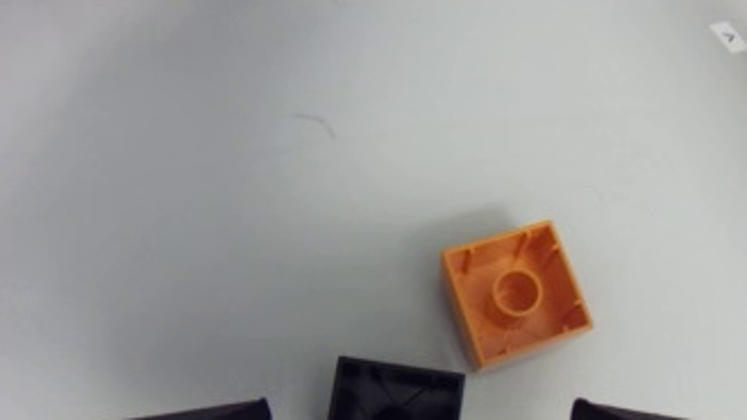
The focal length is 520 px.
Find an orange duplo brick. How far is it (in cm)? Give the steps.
Pixel: (509, 282)
Edge pixels: (495, 237), (534, 348)
Apparent span = sqrt((534 - 495)^2 + (348 - 237)^2) = 118 px
Real span: about 3.2 cm
Depth = focal length * real span / apparent span = 520 * 3.2 / 118 = 14.1 cm
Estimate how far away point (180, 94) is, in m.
0.18
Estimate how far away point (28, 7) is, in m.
0.20
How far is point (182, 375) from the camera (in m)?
0.14
